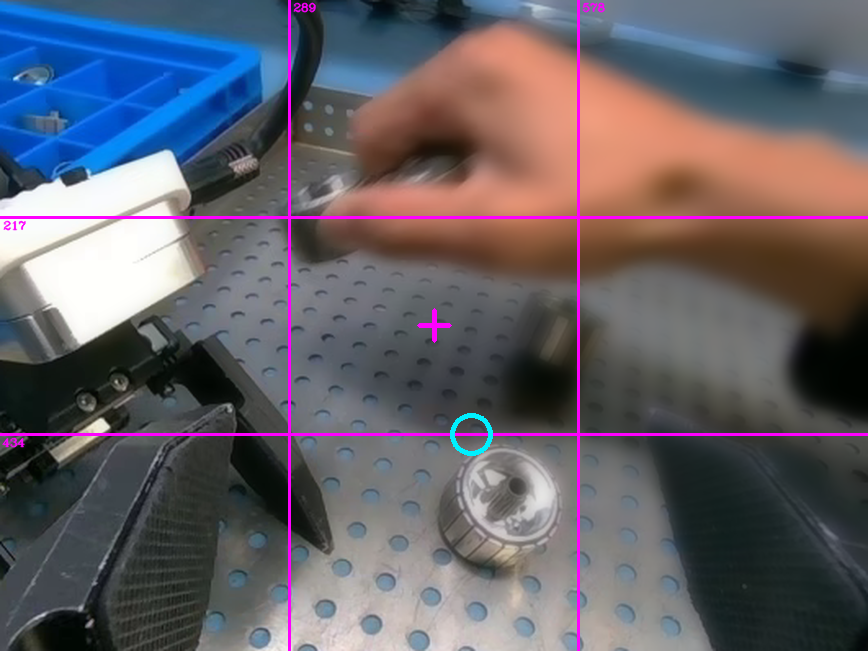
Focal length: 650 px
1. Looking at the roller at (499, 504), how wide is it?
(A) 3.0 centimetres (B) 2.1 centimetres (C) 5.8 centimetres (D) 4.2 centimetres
(D)
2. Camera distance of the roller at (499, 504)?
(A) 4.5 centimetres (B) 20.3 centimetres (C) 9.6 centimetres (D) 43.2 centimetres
(B)
